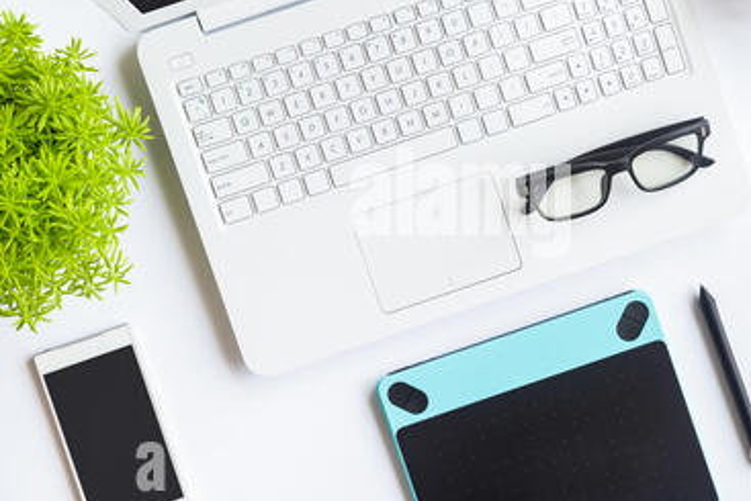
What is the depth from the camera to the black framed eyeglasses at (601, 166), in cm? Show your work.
Opposite edges: (522, 205), (705, 143)
Actual size parallel to the image plane ≈ 18.1 cm
Size in the image = sqrt((705 - 522)^2 + (205 - 143)^2) = 193 px
Focal length ≈ 870 px
Depth = focal length * actual size / size in the image = 870 * 18.1 / 193 = 81.6 cm
